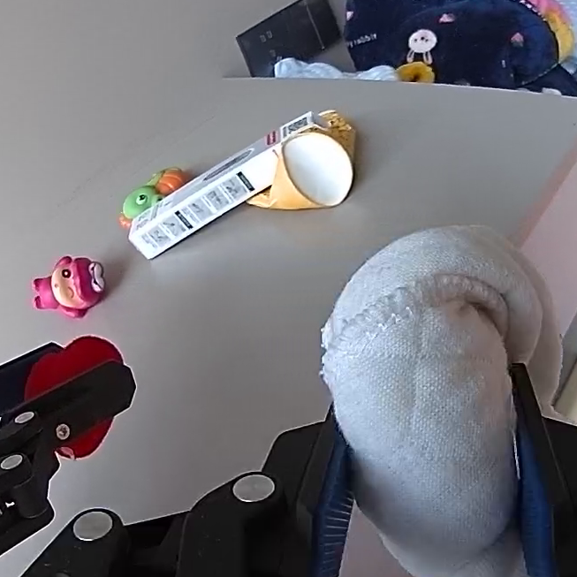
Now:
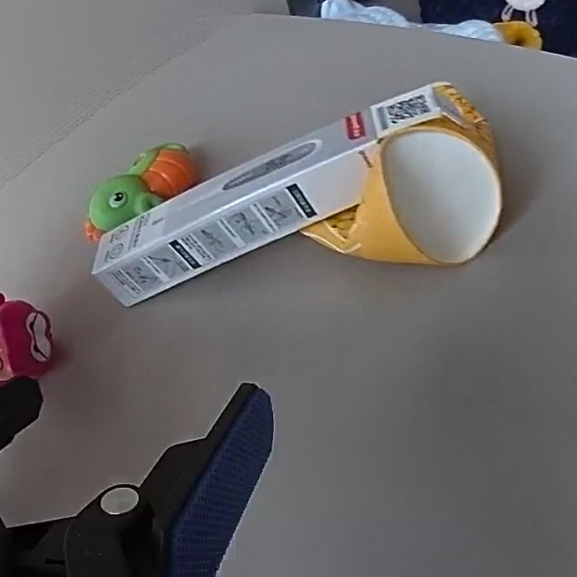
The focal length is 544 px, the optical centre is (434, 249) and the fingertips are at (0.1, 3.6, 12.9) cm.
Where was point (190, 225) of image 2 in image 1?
[186, 201]
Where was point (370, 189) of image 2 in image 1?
[278, 171]
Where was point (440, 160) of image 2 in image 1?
[314, 151]
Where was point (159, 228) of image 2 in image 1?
[168, 206]
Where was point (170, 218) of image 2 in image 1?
[174, 200]
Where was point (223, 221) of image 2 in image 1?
[204, 197]
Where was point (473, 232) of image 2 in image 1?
[337, 188]
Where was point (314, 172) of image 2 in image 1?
[249, 164]
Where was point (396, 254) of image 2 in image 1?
[298, 204]
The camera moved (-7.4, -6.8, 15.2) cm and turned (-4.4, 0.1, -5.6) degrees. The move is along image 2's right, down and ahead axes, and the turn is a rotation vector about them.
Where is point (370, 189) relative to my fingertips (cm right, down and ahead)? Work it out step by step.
Same point in image 1: (278, 171)
Lens distortion: too large to triangulate
Depth by eye ≈ 18.9 cm
Right of the camera = (x - centre x) · depth / focal length = (370 - 434) · 18.9 / 544 = -2.2 cm
Down from the camera = (y - centre y) · depth / focal length = (189 - 249) · 18.9 / 544 = -2.1 cm
From the fingertips = (right, down, depth) - fingertips = (-2.2, -2.1, 18.9) - (0.1, 3.6, 12.9) = (-2.3, -5.7, 6.0) cm
Would closing now pinch that exact spot? no
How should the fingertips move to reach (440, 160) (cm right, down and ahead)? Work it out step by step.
Same point in image 1: (314, 151)
Lens distortion: small
With the camera's turn undone = (314, 151) rotated by (4.4, -0.1, 5.6) degrees = (323, 96)
Parallax in x = 323 - 440 = -117 px
Pixels from centre = 323 - 434 = -111 px
Depth = (focal length · move right - pixels from centre · move ahead) / parallax = (544 · (-7.4) - (-111) · 15.2) / (-117) = (-4025.6 - (-1687.2)) / (-117) = -2338.4 / (-117) = 20.0 cm
Right of the camera = (x - centre x) · depth / focal length = (440 - 434) · 20.0 / 544 = 0.2 cm
Down from the camera = (y - centre y) · depth / focal length = (160 - 249) · 20.0 / 544 = -3.3 cm
From the fingertips = (right, down, depth) - fingertips = (0.2, -3.3, 20.0) - (0.1, 3.6, 12.9) = (0.1, -6.9, 7.1) cm
Would closing now pinch that exact spot? no
